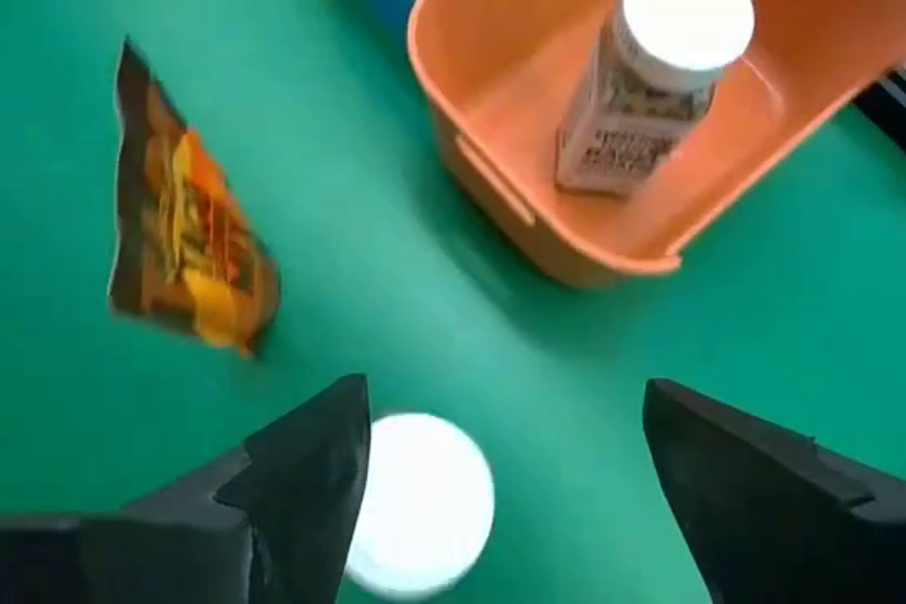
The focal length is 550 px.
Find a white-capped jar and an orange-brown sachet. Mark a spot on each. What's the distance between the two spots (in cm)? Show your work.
White-capped jar: pixel (673, 42), depth: about 17.6 cm
Orange-brown sachet: pixel (195, 284), depth: about 18.1 cm
Difference in the image plane: about 17.7 cm
Depth difference = 18.1 - 17.6 = 0.5 cm
Total distance = sqrt(difference in the image plane^2 + depth difference^2) = sqrt(17.7^2 + 0.5^2) = 17.7 cm
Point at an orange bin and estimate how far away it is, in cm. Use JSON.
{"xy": [497, 49], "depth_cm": 26.9}
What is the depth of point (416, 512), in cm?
13.4
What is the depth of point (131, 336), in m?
0.252
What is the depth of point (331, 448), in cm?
7.8
